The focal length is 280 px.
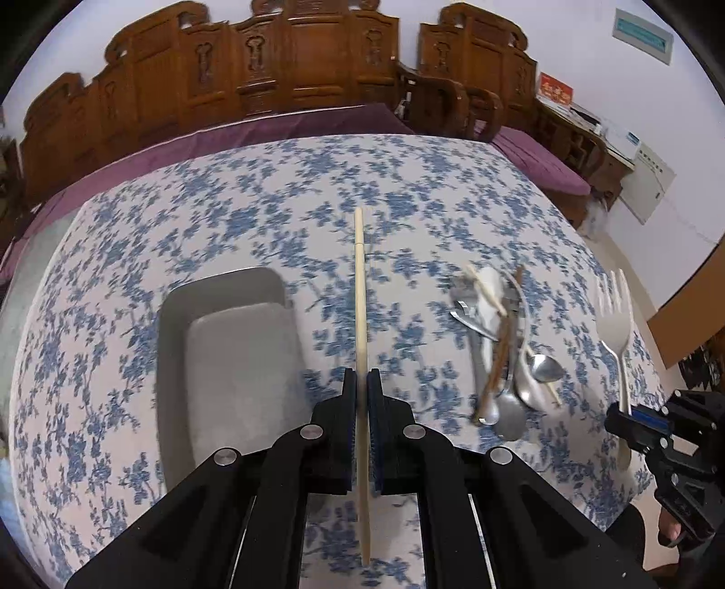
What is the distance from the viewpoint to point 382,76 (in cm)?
88.0

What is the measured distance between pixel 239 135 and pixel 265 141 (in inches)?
5.56

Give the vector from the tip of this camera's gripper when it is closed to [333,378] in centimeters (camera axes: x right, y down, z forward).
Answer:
(-2.5, 2.9, 11.3)

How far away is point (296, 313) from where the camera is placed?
10.96 inches

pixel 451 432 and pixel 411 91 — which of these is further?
pixel 411 91

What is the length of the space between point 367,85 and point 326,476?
4.240 ft

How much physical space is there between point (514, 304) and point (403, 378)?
149 millimetres

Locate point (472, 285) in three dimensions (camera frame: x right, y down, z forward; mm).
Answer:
(128, -27, 305)

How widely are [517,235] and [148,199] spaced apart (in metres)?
0.658

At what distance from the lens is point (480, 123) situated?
0.720m

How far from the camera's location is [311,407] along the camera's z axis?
0.747 ft

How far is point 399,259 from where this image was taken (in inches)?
12.94

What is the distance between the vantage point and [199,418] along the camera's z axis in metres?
0.207

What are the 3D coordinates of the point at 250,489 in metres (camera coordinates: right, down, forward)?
(-0.033, 0.054, 0.065)

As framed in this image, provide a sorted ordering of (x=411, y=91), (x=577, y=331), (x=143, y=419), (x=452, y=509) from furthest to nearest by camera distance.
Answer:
(x=411, y=91) > (x=577, y=331) > (x=143, y=419) > (x=452, y=509)

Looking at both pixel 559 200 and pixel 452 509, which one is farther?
pixel 559 200

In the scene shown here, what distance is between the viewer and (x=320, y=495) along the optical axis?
0.187 m

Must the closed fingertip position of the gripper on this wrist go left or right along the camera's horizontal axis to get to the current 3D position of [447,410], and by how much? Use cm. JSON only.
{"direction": "right", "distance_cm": 7.8}

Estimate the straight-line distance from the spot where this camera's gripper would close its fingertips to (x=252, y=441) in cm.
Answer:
14.2

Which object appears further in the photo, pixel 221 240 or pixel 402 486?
pixel 221 240

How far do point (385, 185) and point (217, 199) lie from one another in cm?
27.4

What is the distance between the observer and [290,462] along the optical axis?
66 millimetres

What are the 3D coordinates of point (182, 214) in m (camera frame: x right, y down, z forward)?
(-0.285, -0.148, 0.357)

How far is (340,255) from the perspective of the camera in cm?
32.6

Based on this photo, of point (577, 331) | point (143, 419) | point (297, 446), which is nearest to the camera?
point (297, 446)

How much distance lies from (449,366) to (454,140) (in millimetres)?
588

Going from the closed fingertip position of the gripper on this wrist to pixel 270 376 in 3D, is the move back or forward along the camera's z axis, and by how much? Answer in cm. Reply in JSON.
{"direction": "forward", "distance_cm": 10.8}
